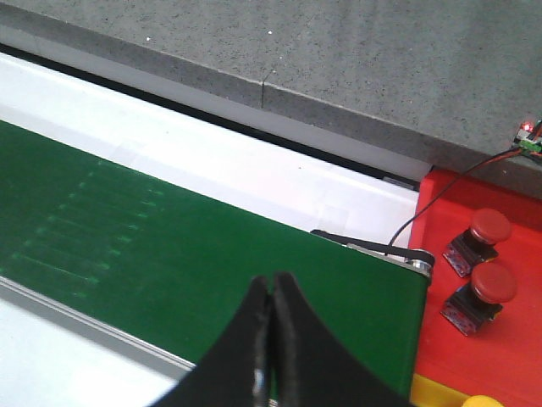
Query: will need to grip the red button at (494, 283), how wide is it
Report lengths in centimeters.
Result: 3.7
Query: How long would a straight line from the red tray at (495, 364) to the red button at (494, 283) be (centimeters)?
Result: 9.0
